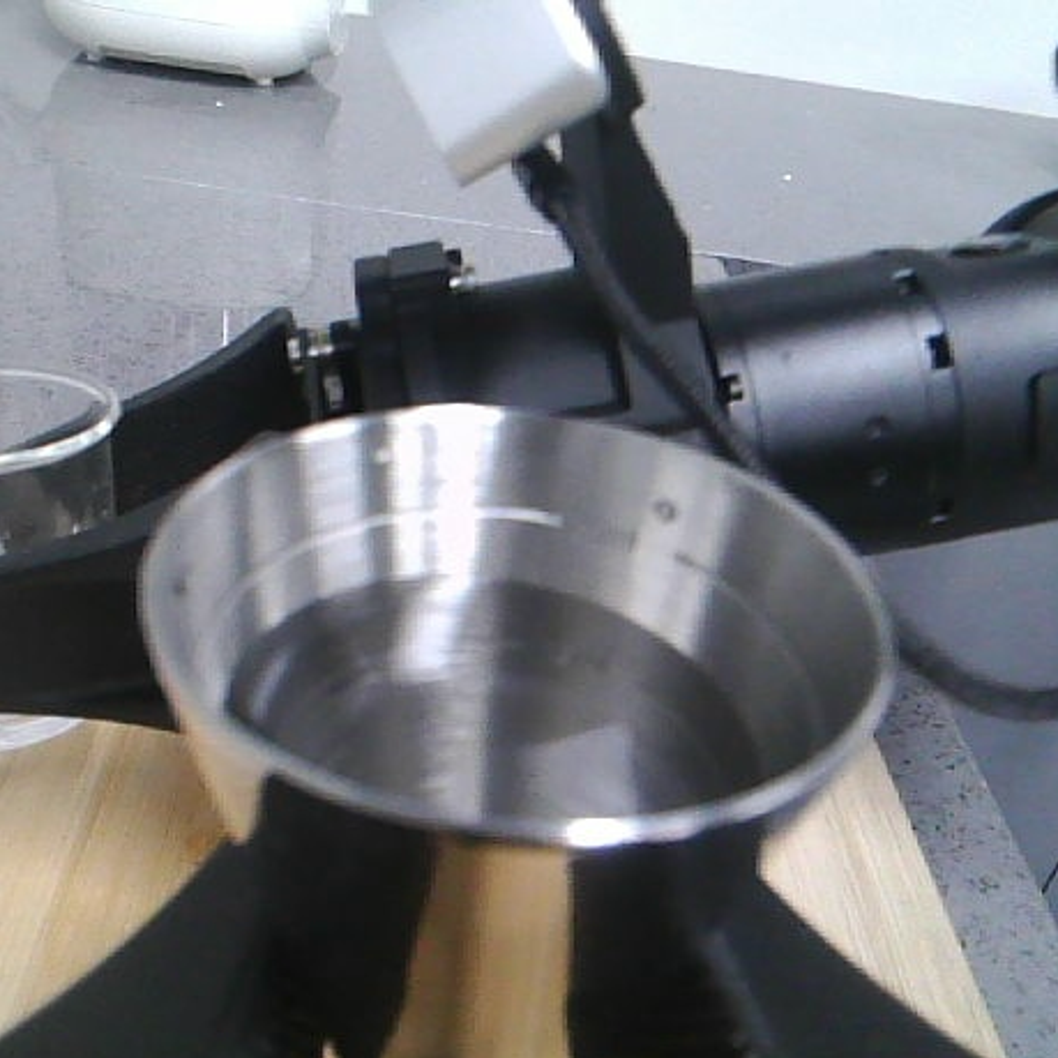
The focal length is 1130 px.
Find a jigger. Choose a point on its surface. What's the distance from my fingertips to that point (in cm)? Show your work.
Where the fingertips would meet: pixel (472, 830), depth: about 11.6 cm
Jigger: pixel (508, 674), depth: about 9.2 cm
Ahead = object depth - fingertip depth = 9.2 - 11.6 = -2.4 cm
Right of the fingertips: about 0.3 cm
Down from the fingertips: about -1.9 cm
Straight-line distance = sqrt(ahead^2 + right^2 + down^2) = sqrt((-2.4)^2 + 0.3^2 + (-1.9)^2) = 3.1 cm
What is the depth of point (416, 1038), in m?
0.07
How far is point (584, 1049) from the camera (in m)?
0.08
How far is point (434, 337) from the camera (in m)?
0.19
